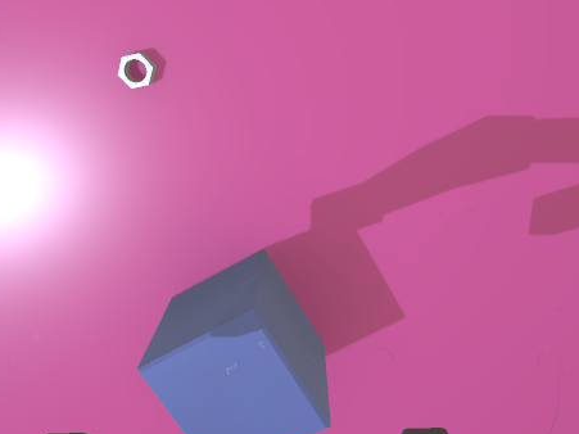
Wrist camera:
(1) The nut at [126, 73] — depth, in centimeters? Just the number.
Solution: 16.9
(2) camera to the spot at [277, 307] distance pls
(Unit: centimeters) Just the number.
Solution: 16.8
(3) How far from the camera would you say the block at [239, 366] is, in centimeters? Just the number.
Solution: 15.1
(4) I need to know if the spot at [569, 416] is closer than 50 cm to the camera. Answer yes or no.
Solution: Yes
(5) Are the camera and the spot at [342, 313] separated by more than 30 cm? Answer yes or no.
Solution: No
